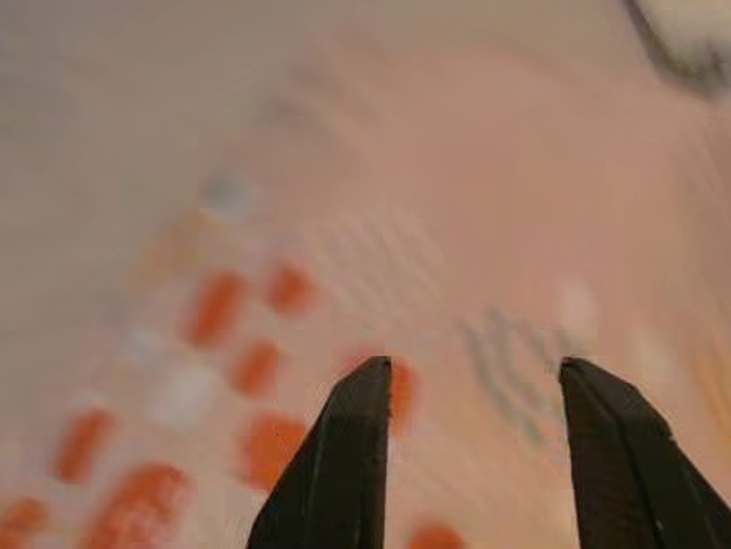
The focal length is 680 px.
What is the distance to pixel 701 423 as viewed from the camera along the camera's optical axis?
25.2cm

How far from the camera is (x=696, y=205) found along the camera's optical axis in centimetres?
33.6

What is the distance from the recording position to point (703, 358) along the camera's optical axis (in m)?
0.27

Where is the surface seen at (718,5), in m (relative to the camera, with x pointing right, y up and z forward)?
(0.350, 0.267, 0.651)

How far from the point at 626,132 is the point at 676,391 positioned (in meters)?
0.17

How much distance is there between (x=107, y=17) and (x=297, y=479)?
0.88 metres

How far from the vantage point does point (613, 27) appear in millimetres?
759

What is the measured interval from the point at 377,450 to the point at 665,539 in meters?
0.04

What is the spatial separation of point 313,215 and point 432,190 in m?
0.06

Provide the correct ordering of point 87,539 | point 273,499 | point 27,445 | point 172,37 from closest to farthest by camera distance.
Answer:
point 273,499, point 87,539, point 27,445, point 172,37

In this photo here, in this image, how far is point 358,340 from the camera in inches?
10.44

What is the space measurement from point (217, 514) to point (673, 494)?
187 millimetres

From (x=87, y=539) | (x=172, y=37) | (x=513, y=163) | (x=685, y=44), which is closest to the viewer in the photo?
(x=87, y=539)

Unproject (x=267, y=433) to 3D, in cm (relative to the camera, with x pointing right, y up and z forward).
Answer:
(-3.5, -5.7, 24.5)

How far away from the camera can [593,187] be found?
0.33 metres

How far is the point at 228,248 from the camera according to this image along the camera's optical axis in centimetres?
31.7

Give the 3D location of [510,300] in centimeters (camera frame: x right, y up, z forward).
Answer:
(5.9, -1.0, 27.3)

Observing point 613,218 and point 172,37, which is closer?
point 613,218

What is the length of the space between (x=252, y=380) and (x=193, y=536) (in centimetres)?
6.0

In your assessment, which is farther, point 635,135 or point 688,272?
point 635,135

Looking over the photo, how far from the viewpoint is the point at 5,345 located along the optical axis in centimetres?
47.1

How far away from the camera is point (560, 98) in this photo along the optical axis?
38.6 cm
